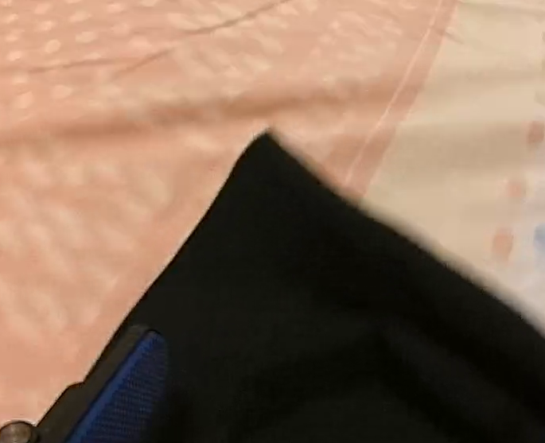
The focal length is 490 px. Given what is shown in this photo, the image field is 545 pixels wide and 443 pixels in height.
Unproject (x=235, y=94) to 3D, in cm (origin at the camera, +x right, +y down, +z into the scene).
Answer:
(-1.6, -5.3, 20.1)

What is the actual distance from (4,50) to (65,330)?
14.7 cm

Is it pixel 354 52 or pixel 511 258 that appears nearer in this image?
pixel 511 258

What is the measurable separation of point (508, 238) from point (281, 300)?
0.311ft

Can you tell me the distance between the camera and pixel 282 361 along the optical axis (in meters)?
0.14

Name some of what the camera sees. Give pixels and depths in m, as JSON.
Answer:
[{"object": "pants", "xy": [351, 414], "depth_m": 0.142}]

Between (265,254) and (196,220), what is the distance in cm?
3.5

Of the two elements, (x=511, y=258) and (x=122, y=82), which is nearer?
(x=511, y=258)

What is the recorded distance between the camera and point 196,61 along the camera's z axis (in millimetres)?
208

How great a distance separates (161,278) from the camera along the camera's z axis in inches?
5.92

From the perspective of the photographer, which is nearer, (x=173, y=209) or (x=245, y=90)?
(x=173, y=209)

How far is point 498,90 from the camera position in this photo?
208 mm

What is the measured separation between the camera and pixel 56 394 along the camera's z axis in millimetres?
145

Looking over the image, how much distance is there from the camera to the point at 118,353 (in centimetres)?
10.3

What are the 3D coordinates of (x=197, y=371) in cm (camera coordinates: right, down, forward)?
(-2.3, 4.4, 14.0)

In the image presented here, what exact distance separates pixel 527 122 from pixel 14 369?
235 millimetres

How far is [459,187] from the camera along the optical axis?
185 millimetres

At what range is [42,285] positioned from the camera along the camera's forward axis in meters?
0.16
